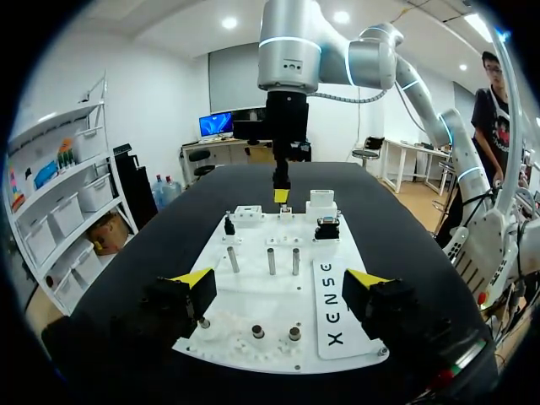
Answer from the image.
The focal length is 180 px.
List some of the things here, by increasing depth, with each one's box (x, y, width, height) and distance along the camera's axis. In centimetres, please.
1. white assembly board: [173, 213, 216, 161], 18.1 cm
2. black connector: [315, 217, 24, 23], 26.6 cm
3. white connector block: [305, 190, 33, 32], 33.0 cm
4. white desk: [381, 139, 69, 57], 198.3 cm
5. black stool: [188, 149, 27, 32], 203.2 cm
6. white desk: [181, 138, 91, 46], 234.9 cm
7. computer monitor: [199, 112, 34, 26], 268.9 cm

